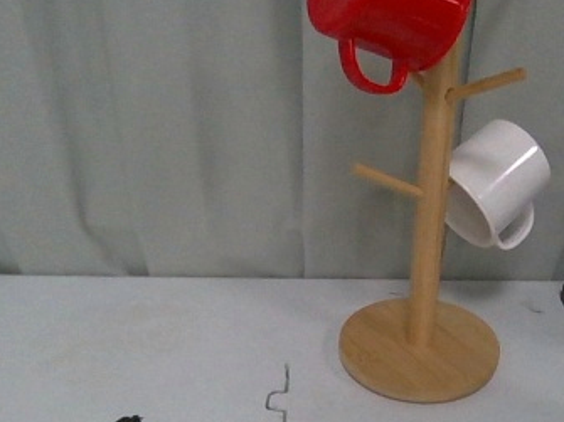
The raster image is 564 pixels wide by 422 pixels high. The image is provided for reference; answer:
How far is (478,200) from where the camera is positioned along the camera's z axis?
17.57 inches

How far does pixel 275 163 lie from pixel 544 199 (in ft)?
0.75

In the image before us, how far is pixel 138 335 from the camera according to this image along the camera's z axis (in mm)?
557

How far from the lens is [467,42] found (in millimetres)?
493

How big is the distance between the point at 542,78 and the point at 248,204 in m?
0.26

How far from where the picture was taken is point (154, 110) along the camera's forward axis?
53.7 cm

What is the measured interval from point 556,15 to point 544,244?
20.4cm

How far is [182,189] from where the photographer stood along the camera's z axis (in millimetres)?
573

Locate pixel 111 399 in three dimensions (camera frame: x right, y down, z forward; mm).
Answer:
(-122, 136, 487)

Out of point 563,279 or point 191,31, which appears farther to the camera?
point 563,279

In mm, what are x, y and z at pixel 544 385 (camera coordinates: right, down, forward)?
(197, 131, 479)

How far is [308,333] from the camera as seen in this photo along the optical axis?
21.69 inches

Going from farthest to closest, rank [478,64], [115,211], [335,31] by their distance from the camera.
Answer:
[115,211] → [478,64] → [335,31]

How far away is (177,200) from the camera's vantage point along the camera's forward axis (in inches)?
22.88

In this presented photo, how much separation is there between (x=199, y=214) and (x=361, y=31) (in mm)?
264

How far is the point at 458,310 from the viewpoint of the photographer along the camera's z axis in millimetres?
550

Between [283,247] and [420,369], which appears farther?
[283,247]

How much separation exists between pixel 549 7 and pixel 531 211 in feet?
0.47

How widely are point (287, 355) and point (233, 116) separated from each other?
7.53 inches

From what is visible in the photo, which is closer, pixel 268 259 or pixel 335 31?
pixel 335 31

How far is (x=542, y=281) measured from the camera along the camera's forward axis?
61.1 cm

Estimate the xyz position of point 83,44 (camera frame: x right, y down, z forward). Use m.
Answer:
(-0.145, -0.121, 0.525)

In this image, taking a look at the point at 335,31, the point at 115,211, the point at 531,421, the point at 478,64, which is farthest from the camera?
the point at 115,211
